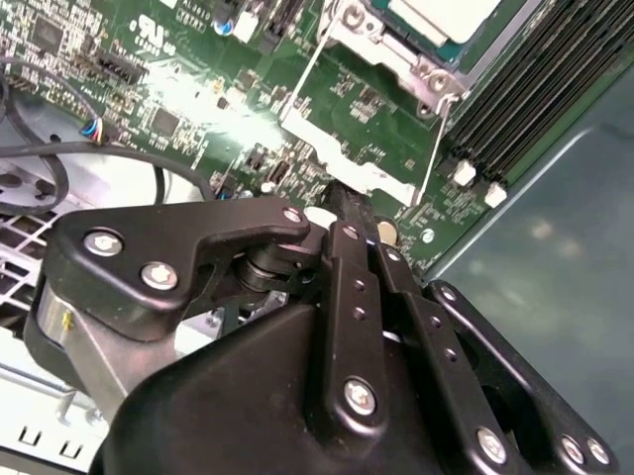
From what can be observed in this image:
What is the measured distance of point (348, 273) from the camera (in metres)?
0.097

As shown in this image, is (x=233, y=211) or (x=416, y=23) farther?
(x=416, y=23)

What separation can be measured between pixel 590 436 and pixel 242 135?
171 millimetres

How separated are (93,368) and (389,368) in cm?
5.7

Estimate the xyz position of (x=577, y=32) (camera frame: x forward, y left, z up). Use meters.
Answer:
(0.164, -0.111, 0.086)

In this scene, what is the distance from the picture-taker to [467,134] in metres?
0.187

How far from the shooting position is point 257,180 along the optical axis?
0.666 ft

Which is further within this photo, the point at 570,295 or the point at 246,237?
the point at 570,295

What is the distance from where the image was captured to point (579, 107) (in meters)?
0.180

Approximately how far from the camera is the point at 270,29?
0.508 feet

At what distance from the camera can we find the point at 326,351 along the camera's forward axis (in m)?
0.070

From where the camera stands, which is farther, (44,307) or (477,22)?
(477,22)

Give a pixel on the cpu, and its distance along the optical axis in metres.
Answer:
(443, 15), 0.157 metres

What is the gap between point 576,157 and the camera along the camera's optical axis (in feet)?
0.582

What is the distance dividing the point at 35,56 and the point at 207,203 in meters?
0.142

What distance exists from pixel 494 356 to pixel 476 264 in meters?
0.106

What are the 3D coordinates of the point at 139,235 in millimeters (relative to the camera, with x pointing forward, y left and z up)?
(77, 35, 0)

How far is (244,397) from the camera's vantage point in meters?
0.061
